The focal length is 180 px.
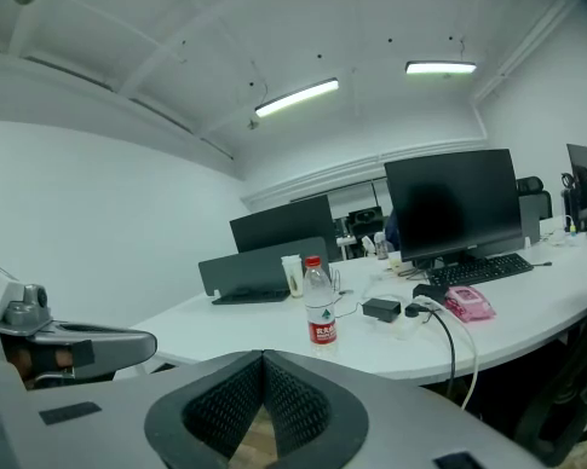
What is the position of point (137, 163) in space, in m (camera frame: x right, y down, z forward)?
(-1.678, -0.846, 1.562)

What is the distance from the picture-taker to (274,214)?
1.061 meters

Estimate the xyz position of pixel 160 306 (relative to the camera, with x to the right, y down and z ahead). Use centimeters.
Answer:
(-131.0, 69.2, 143.5)

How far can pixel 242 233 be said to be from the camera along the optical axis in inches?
43.77

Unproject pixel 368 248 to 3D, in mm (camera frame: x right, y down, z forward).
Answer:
(593, 101, 1416)

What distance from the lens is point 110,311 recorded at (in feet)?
3.188

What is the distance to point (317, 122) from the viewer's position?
343.5cm

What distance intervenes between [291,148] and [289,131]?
371 millimetres

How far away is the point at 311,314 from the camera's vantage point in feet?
1.207

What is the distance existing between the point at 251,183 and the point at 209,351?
373.5cm

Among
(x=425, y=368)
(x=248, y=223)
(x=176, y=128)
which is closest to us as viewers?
(x=425, y=368)

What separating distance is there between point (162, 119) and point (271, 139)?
84.22 inches

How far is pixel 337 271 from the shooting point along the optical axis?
1155 mm

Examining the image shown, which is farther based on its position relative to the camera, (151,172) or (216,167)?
(216,167)

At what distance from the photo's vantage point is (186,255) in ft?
6.412

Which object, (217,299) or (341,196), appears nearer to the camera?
(217,299)

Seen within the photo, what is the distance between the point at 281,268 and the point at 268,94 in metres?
2.908

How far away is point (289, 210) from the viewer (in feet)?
3.418

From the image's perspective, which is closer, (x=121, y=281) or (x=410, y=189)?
(x=410, y=189)

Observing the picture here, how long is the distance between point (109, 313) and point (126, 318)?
16.0 cm

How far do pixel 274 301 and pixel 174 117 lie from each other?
10.427 feet

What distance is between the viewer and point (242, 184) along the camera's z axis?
3.834 metres

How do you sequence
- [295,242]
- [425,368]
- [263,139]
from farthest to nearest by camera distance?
1. [263,139]
2. [295,242]
3. [425,368]
